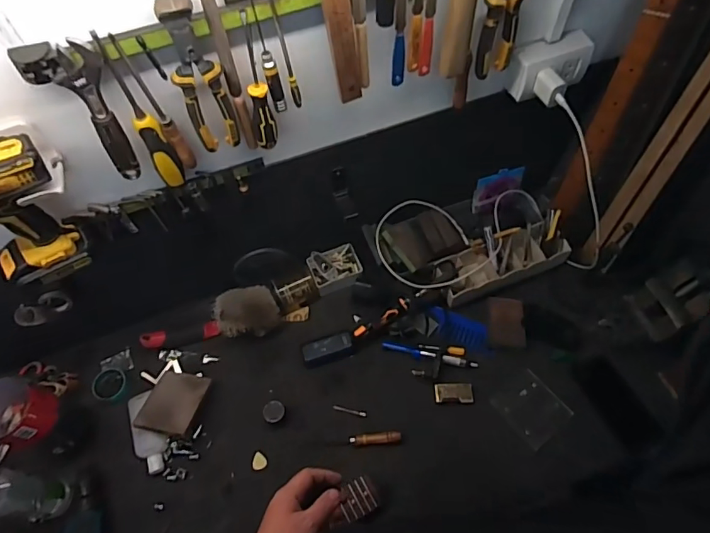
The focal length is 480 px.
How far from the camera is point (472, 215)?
1.093m

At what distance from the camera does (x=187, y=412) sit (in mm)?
880

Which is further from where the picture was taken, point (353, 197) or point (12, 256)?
point (353, 197)

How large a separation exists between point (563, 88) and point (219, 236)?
627 millimetres

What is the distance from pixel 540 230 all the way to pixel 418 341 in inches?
14.04

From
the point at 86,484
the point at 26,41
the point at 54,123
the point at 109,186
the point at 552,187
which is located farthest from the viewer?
the point at 552,187

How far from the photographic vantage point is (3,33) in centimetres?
48.9

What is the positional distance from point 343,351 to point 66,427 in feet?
1.695

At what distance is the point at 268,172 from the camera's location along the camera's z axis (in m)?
0.923

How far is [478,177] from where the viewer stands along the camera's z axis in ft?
3.472

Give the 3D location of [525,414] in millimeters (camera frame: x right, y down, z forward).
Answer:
(312, 269, 875)

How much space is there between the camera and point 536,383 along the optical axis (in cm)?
90.5

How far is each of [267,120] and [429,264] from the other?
0.500 m

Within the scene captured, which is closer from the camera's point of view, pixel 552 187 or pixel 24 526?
pixel 24 526

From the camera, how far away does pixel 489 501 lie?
839mm

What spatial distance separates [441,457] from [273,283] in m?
0.461

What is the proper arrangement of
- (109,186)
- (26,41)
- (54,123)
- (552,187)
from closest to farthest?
(26,41) < (54,123) < (109,186) < (552,187)

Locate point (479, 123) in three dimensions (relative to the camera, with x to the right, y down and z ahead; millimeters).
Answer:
(265, -304, 1019)

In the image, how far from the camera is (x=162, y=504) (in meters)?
0.844

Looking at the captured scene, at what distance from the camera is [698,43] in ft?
2.423

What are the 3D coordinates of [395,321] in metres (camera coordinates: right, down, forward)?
(0.079, 0.107, 0.934)

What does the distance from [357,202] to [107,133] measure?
0.516m

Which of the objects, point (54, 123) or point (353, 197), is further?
point (353, 197)
